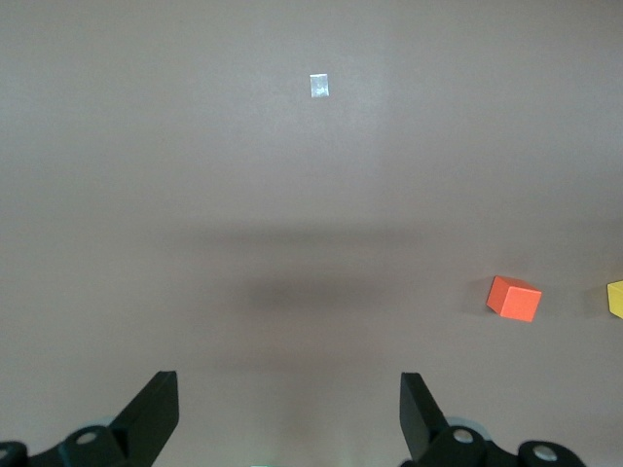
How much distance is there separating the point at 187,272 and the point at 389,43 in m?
0.445

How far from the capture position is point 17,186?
55.5 cm

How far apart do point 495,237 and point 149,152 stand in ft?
1.743

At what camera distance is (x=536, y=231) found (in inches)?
22.47

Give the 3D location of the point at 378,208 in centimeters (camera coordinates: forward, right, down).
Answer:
(56.3, 9.5, -4.3)

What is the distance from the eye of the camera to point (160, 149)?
0.543 m

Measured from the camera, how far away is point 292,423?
64.8 centimetres

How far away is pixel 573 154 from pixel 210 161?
1.734 ft

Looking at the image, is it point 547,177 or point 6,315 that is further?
point 6,315

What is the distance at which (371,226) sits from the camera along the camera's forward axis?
1.865 feet

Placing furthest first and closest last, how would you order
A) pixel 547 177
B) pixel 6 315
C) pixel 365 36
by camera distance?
pixel 6 315 → pixel 547 177 → pixel 365 36

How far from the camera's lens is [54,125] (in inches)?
21.05

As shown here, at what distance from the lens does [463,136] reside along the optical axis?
539 millimetres

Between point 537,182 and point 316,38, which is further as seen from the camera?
point 537,182

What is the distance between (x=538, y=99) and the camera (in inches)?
20.75

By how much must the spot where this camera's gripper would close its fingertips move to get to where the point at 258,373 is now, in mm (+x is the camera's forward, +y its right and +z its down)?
(461, -83, 163)

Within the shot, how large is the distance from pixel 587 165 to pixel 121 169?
684 millimetres

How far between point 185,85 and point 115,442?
51.5cm

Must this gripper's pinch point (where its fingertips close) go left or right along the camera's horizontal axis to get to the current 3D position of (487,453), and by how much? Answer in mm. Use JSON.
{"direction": "right", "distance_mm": 56}

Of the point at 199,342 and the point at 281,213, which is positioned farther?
the point at 199,342

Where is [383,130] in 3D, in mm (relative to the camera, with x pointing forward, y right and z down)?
(537, 98, -152)

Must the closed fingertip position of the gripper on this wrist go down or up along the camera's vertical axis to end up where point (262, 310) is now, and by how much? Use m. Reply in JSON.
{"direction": "down", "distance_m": 0.054}

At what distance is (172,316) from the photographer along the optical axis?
1.976 feet

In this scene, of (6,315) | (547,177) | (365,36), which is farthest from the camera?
(6,315)

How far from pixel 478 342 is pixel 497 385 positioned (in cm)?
9.0

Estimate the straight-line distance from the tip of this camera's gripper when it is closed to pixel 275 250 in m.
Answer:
0.418

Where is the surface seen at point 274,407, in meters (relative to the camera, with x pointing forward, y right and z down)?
(0.640, -0.067, 0.289)
